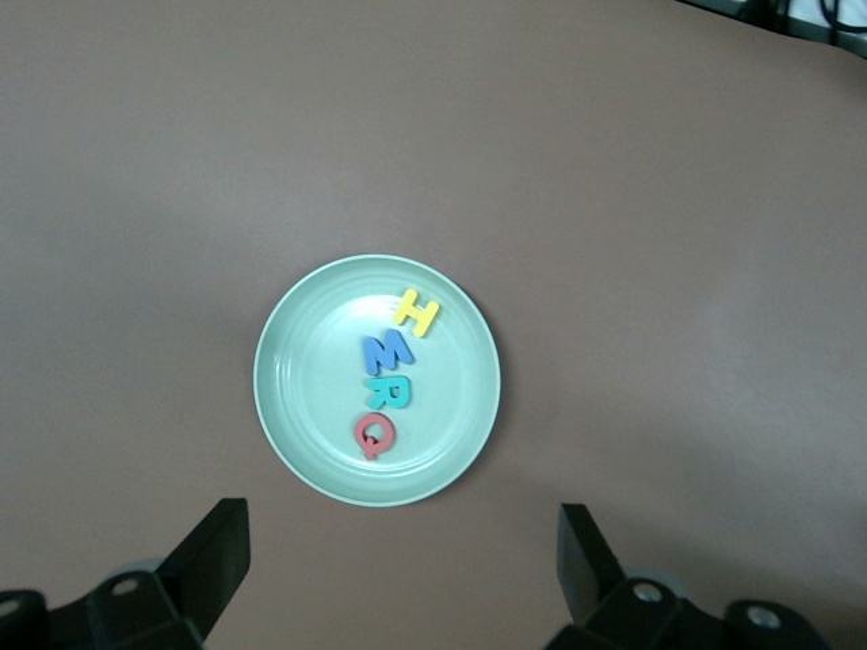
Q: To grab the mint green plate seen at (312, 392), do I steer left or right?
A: Left
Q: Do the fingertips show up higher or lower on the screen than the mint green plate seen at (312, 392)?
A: Lower
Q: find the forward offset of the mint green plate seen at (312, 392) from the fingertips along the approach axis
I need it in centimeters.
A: 27.6 cm
